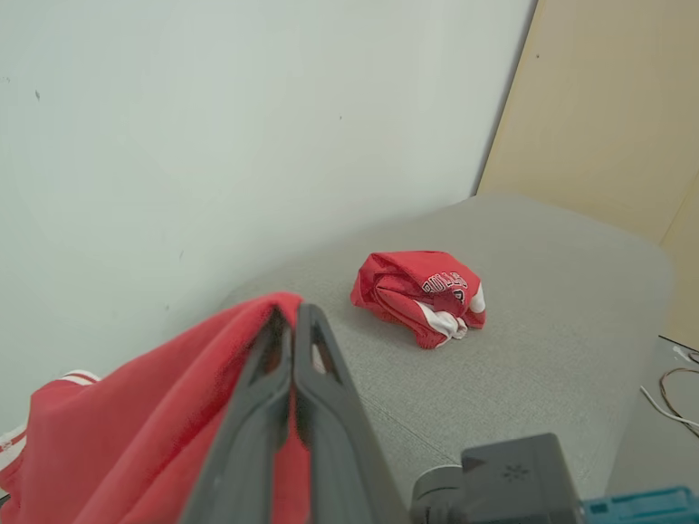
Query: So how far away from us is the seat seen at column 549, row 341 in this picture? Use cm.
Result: Approximately 69.2 centimeters.
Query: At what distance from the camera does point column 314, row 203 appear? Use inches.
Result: Approximately 39.7 inches.
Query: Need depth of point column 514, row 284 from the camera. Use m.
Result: Approximately 0.837 meters.
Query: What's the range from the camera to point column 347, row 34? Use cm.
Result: Approximately 90.3 centimeters.
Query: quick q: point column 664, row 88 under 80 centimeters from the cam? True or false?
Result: False.
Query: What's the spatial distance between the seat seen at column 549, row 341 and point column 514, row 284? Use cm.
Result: Approximately 16.6 centimeters.
